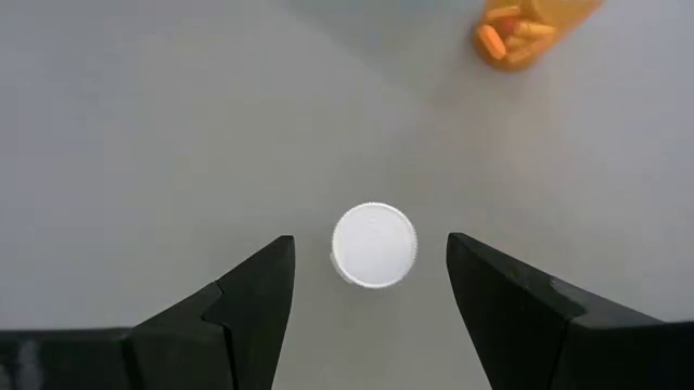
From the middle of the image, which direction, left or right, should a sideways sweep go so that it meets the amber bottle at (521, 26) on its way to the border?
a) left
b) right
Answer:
b) right
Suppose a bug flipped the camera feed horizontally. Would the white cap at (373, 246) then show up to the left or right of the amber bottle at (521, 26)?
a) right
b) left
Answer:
a) right
